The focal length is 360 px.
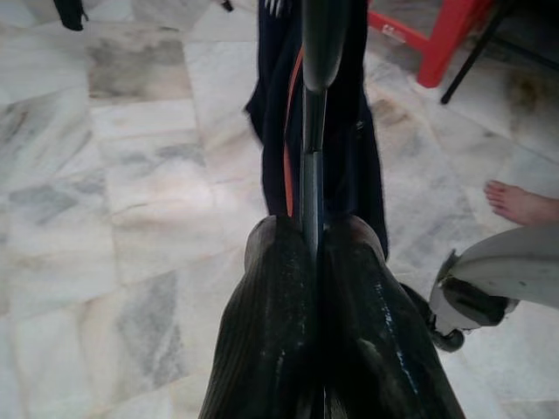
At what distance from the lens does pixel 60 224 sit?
0.91m

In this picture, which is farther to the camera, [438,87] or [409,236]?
[438,87]

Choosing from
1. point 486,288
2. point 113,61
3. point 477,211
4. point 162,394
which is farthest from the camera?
point 113,61

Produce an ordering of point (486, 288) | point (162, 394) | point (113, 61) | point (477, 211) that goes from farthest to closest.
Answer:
point (113, 61), point (477, 211), point (162, 394), point (486, 288)

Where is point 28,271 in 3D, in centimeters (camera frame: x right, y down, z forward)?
(-63.7, 15.5, 86.8)

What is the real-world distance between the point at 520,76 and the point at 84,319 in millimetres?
1367

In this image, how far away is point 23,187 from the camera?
0.95 m

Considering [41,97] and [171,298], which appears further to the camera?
[41,97]

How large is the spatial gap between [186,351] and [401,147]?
0.76 m

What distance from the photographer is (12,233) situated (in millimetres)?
903

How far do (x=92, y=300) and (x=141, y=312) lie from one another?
0.13m

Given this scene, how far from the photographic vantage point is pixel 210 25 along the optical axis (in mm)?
1137

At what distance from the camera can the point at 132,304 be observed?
2.733ft

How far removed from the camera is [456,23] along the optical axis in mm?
883

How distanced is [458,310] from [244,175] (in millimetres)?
632

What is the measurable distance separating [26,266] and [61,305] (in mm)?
144

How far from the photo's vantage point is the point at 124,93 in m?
1.04

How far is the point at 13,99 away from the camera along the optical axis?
1.05 m

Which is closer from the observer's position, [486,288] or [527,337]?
[486,288]

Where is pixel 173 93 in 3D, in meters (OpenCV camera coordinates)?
(-0.330, -0.342, 1.040)

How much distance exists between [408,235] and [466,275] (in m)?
0.48

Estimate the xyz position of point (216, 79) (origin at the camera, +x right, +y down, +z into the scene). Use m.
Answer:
(-0.206, -0.389, 1.055)

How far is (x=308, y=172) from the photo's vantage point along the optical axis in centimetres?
9.0
